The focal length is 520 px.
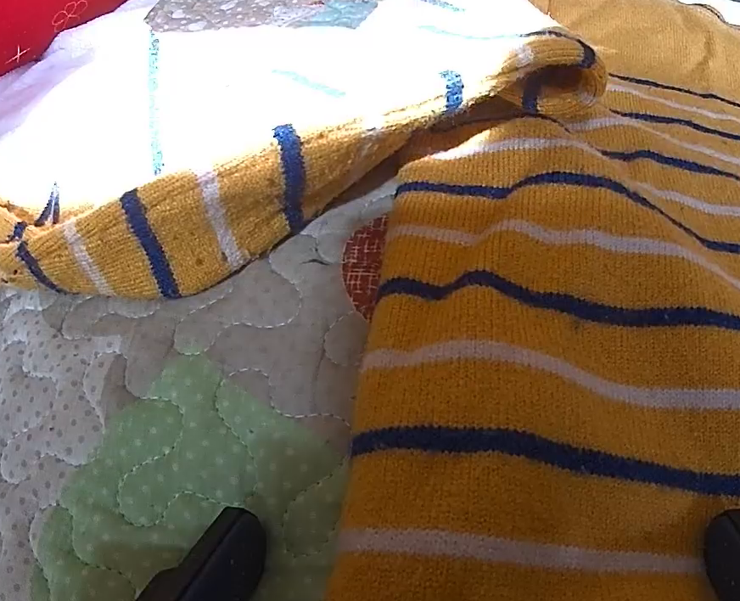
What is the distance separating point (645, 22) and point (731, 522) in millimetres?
283

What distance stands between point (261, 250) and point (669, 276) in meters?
0.11

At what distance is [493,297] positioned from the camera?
119mm

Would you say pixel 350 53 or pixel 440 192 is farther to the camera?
pixel 350 53

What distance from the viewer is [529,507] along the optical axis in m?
0.09

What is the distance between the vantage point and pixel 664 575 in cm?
7.5

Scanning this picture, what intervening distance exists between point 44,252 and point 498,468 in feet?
0.44

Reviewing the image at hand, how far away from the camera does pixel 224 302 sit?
0.15m

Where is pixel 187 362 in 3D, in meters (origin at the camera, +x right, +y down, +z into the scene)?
(-0.050, 0.015, 0.135)

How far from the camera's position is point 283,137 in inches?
4.82

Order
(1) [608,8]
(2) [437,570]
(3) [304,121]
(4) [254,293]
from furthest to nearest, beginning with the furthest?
(1) [608,8]
(4) [254,293]
(3) [304,121]
(2) [437,570]

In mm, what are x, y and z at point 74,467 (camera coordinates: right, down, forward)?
(-80, 39, 116)

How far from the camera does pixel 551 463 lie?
0.09 meters

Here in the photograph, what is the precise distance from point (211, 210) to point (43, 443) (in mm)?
79

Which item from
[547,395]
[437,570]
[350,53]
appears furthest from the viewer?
[350,53]

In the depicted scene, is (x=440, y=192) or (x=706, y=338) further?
(x=440, y=192)

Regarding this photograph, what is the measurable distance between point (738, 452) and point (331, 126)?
120 millimetres

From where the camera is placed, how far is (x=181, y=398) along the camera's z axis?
12.8 cm

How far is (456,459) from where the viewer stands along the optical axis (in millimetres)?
94

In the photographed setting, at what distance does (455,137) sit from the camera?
0.555ft

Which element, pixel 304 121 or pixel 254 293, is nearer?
pixel 304 121

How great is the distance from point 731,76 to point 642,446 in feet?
0.79

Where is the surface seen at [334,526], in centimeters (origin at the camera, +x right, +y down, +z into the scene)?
(-0.9, 4.6, 10.2)
